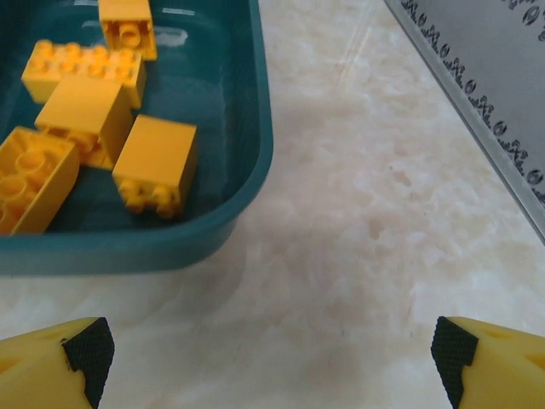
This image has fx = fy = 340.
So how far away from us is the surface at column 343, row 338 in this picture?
171 millimeters
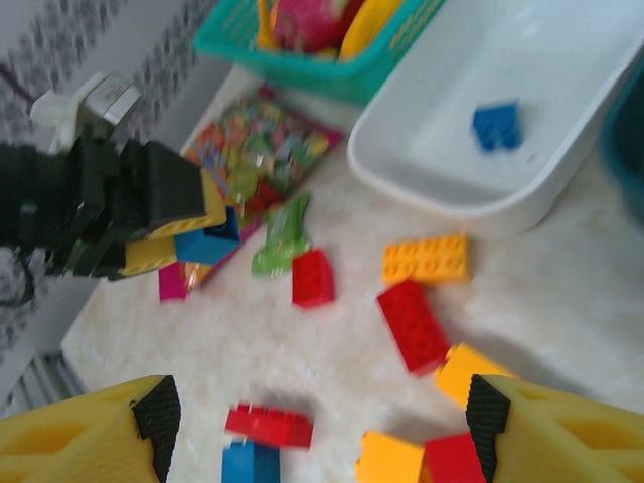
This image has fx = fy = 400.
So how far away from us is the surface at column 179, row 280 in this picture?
441 millimeters
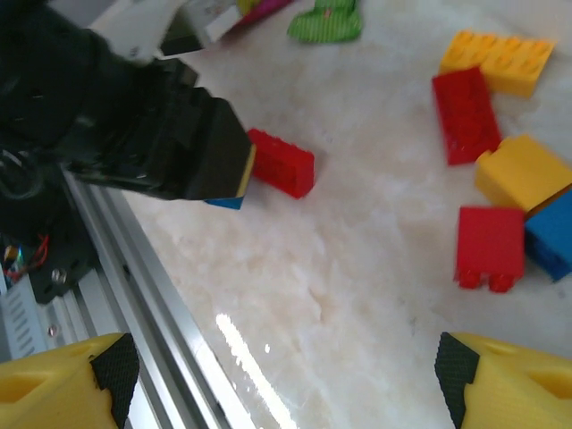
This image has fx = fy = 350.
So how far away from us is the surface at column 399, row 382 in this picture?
208 millimeters
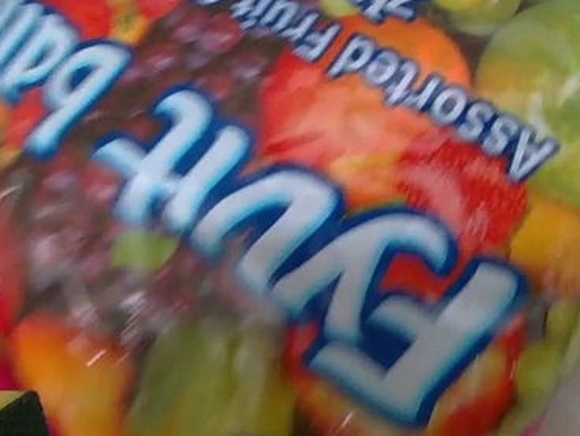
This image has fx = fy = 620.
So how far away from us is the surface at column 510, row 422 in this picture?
104 millimeters
